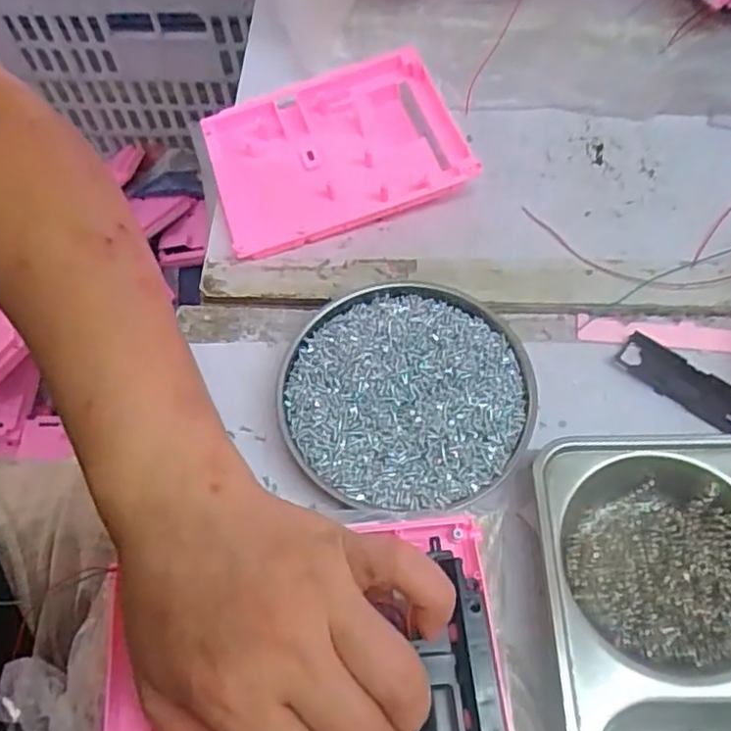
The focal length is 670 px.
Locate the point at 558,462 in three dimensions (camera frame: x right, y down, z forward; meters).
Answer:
(0.094, 0.047, 0.328)

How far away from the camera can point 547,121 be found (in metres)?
0.469

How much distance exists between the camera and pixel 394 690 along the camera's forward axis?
222 millimetres

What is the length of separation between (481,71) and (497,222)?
12.1 centimetres

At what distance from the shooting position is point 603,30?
0.481m

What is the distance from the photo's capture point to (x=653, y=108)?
0.467 metres

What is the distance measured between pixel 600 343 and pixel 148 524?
271 mm

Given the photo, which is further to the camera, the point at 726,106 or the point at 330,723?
the point at 726,106

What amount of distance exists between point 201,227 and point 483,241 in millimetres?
896

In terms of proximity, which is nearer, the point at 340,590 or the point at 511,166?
the point at 340,590

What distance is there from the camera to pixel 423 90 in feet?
1.536

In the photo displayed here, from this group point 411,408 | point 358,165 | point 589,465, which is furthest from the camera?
point 358,165

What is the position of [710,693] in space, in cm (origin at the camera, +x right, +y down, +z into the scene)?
(14.5, 13.8, 28.4)

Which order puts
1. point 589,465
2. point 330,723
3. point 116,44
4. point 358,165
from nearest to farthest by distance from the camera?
point 330,723 → point 589,465 → point 358,165 → point 116,44

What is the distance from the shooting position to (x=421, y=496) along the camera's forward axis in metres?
0.334

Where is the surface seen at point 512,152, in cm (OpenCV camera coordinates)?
(10.1, -14.6, 46.0)

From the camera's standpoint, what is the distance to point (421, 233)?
0.432 meters

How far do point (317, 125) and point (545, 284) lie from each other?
0.627 ft

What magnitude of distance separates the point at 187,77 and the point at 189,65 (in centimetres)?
3.0

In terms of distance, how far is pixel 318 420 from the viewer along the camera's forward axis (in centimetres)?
35.7

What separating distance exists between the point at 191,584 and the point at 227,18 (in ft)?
3.145

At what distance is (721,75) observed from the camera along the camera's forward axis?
1.518ft

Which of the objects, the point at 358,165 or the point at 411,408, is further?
the point at 358,165
